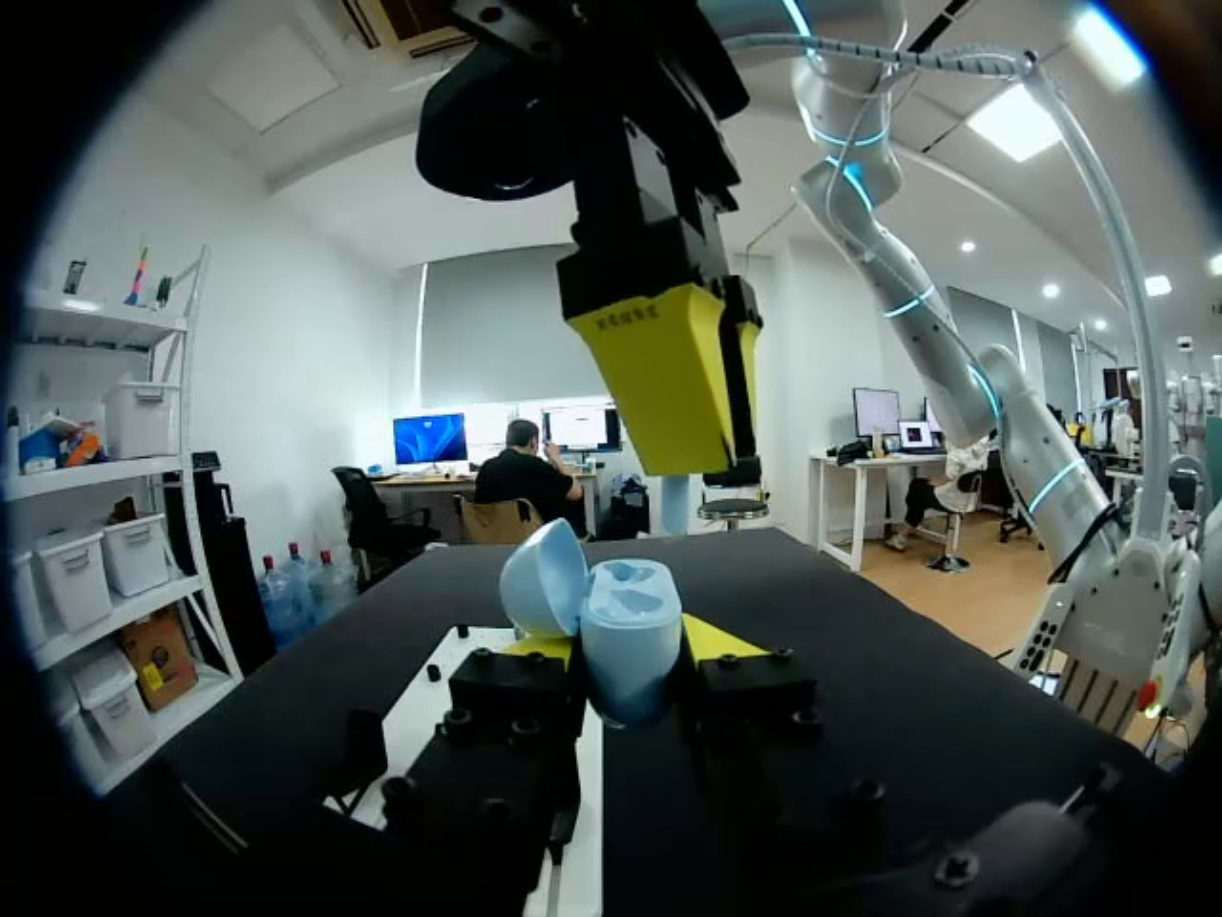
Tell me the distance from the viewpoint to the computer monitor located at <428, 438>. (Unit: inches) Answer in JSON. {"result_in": 101.1}
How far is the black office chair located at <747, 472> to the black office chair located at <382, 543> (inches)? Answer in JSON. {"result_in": 79.9}
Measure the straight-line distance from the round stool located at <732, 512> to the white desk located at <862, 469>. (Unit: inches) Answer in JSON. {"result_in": 35.1}
